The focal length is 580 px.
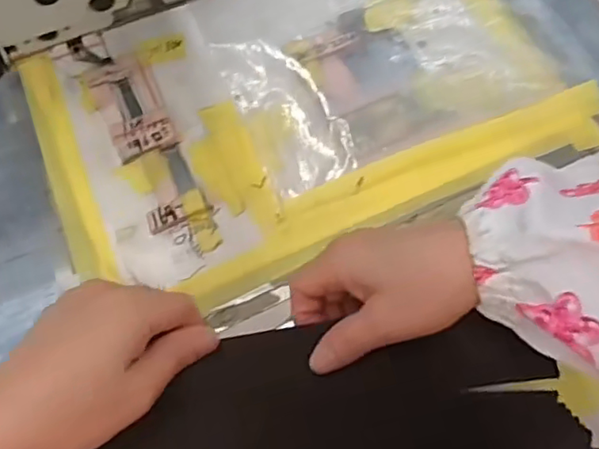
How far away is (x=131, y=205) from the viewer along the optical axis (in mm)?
367

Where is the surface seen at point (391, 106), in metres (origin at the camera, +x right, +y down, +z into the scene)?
(0.063, -0.083, 0.395)

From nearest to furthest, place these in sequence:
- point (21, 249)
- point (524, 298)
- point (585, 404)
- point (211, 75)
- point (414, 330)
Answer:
point (524, 298) < point (414, 330) < point (585, 404) < point (21, 249) < point (211, 75)

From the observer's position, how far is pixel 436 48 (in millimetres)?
419

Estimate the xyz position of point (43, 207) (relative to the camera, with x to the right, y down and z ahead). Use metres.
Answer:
(-0.165, -0.012, 0.370)

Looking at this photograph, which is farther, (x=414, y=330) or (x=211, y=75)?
(x=211, y=75)

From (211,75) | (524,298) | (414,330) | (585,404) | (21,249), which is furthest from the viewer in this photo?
(211,75)

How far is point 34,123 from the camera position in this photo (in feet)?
1.262

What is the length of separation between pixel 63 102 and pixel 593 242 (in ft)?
1.098

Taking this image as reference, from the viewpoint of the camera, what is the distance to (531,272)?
243mm

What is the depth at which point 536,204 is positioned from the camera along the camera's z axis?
0.820ft

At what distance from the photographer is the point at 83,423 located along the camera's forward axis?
25.3cm

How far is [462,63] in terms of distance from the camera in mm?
413

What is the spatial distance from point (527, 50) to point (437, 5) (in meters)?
0.075

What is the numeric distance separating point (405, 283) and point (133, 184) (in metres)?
0.189

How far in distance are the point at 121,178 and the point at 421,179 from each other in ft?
0.647

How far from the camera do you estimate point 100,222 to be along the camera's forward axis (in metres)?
0.367

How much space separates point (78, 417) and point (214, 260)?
130 mm

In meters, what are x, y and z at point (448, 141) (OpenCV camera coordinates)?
(0.101, -0.058, 0.388)

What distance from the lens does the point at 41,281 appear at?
0.356m

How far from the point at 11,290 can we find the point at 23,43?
14.9 centimetres

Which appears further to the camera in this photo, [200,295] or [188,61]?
[188,61]

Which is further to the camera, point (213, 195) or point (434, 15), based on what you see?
point (434, 15)
